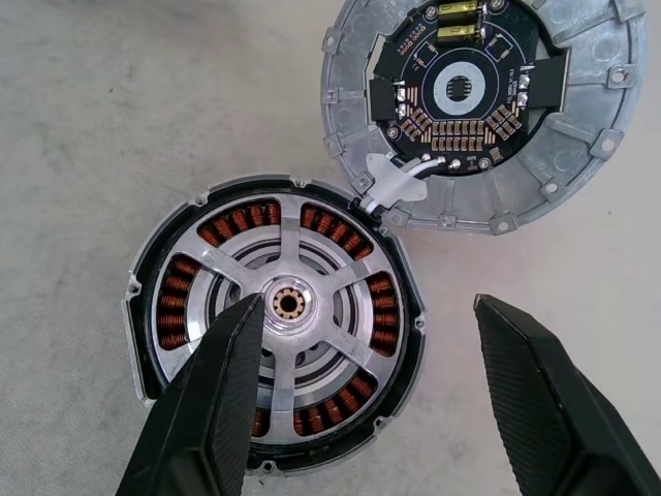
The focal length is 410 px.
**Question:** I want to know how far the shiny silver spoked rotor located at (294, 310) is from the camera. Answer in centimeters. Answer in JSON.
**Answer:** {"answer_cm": 12.1}

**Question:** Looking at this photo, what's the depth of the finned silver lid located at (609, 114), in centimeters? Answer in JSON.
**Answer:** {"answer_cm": 9.6}

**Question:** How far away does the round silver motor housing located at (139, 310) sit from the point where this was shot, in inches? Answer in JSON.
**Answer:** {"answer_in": 4.4}

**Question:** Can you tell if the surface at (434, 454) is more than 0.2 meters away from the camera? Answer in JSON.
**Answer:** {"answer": false}

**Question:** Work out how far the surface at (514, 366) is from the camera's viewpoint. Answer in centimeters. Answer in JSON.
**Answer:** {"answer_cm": 8.2}

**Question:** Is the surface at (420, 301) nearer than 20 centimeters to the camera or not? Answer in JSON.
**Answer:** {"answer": true}

